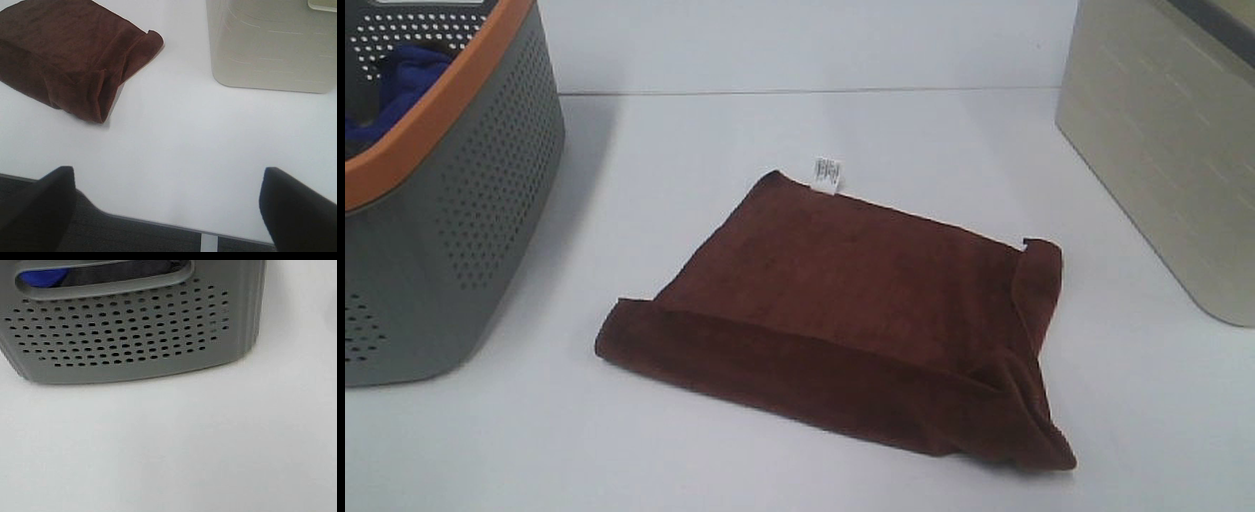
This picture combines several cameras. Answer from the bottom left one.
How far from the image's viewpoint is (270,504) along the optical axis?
1.210ft

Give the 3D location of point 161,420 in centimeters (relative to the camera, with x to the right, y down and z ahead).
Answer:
(-0.6, 2.9, 41.9)

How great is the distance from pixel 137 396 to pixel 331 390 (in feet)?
0.55

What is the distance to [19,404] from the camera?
44.5 cm

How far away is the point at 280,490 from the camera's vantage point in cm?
37.3

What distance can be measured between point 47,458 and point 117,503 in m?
0.07

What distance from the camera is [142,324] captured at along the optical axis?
37.1 cm

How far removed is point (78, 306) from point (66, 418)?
0.392ft

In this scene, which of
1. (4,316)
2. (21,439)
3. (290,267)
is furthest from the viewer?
(290,267)

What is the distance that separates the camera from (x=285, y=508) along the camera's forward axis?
1.202 feet

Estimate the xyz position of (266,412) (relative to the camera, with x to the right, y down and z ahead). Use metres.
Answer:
(0.082, 0.022, 0.412)

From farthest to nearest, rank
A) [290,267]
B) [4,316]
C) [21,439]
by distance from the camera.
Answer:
[290,267], [21,439], [4,316]

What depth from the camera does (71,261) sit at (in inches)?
12.00

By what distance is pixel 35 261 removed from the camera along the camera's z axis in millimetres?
308

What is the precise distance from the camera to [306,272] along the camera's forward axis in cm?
50.0

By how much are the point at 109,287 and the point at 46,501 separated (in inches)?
6.84

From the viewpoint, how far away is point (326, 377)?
424 mm

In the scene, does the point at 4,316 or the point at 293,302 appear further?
the point at 293,302

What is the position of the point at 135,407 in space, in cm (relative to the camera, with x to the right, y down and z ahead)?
(-2.9, 1.9, 42.9)

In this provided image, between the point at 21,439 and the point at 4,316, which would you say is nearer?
the point at 4,316

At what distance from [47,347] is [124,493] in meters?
0.13

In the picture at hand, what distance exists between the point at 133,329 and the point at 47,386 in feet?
0.40
